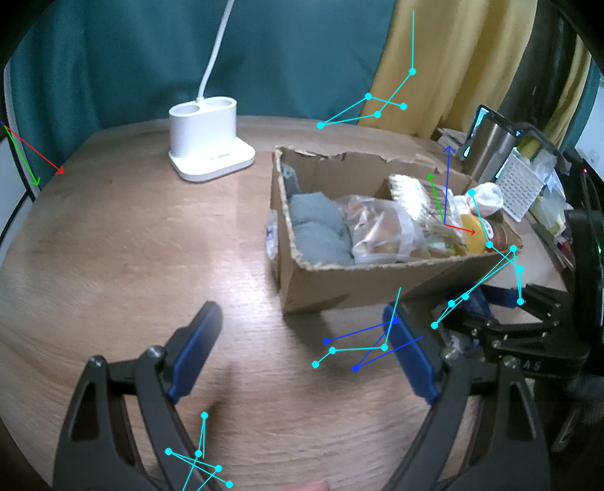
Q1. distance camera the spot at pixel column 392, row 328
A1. 10.0 cm

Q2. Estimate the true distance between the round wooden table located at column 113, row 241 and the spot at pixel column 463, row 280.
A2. 33.2 cm

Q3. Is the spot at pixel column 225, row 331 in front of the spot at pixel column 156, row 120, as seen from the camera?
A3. Yes

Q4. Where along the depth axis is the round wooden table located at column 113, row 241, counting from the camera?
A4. 17.1 cm

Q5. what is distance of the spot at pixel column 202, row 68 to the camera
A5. 29.7 cm

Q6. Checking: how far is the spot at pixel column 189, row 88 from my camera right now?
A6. 32.2 cm

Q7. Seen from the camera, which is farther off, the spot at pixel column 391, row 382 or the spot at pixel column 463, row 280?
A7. The spot at pixel column 463, row 280

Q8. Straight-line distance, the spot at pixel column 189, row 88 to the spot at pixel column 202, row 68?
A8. 4.7 cm

